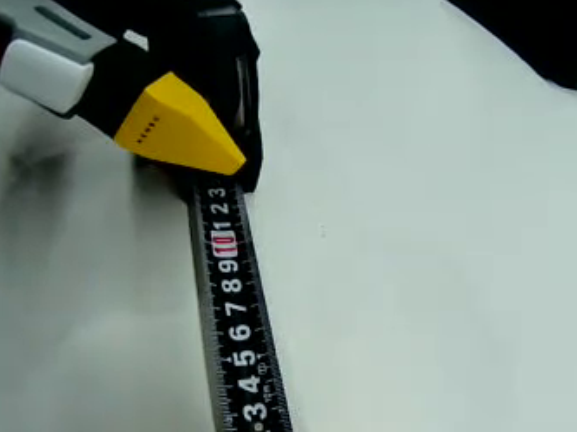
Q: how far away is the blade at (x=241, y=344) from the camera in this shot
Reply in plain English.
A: Somewhere near 12.5 cm.
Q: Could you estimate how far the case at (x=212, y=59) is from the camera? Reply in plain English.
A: The case at (x=212, y=59) sits about 13.5 cm away.
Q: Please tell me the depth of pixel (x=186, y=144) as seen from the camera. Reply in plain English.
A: 12.9 cm or so.
